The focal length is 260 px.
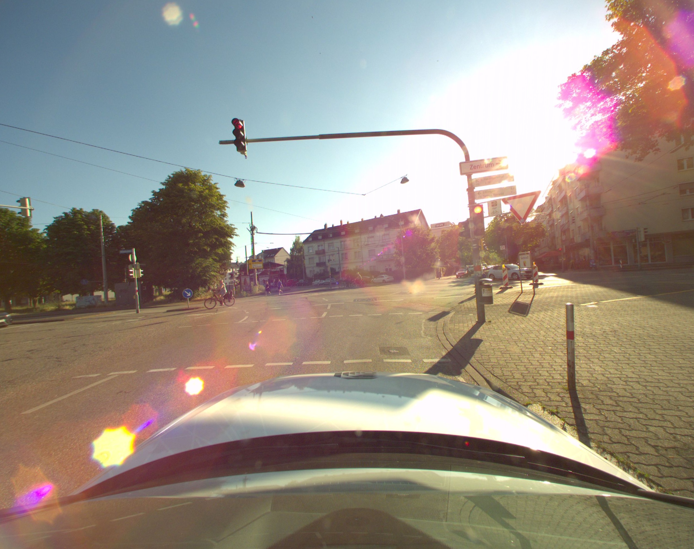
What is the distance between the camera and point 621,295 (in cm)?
877

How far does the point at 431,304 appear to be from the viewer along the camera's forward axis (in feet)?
37.0

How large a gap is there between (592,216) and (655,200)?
5.48 meters

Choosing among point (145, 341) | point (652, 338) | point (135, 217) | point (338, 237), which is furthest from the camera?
point (338, 237)

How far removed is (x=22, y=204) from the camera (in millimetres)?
11784

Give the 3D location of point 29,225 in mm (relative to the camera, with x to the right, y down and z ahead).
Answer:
(-44003, -6403, 35396)

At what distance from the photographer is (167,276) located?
32906mm

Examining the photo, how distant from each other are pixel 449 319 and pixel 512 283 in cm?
1323

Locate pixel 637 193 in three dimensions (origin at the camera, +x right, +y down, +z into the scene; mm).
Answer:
(33243, -9136, 30228)

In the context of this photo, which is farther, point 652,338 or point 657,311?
point 657,311

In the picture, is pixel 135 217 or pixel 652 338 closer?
pixel 652 338

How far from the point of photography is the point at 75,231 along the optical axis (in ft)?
112

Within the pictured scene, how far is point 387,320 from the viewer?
8087 millimetres

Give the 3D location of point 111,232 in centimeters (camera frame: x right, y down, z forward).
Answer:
(-3492, -580, 3769)

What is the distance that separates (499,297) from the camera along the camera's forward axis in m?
10.9

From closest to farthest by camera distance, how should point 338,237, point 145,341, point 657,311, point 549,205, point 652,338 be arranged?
point 652,338
point 657,311
point 145,341
point 549,205
point 338,237

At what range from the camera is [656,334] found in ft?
14.8

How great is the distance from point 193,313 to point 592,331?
16.0m

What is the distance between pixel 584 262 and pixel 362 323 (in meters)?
39.4

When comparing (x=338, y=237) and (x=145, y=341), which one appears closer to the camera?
(x=145, y=341)

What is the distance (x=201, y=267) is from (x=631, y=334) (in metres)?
34.9

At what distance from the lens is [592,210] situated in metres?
32.0

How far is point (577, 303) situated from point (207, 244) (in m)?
34.4
